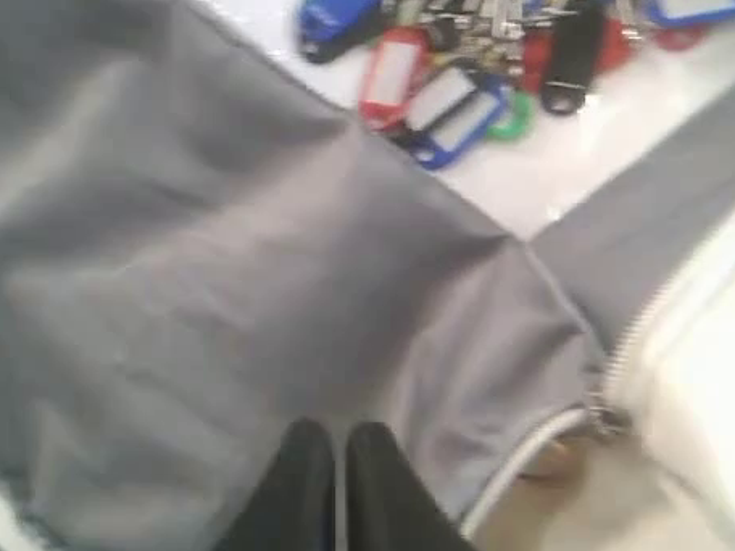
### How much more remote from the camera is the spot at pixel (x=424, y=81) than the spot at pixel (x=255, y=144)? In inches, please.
1.7 in

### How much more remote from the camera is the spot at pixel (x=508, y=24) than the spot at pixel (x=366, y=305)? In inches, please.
2.0 in

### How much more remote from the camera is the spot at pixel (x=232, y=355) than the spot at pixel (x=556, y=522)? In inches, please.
2.5 in

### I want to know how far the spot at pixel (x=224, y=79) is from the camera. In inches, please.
11.6 in

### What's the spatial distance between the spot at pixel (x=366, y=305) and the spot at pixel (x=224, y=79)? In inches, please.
3.9 in

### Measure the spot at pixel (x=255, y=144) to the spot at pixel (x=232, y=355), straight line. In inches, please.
3.1 in

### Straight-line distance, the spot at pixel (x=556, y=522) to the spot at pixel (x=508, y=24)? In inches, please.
8.2 in

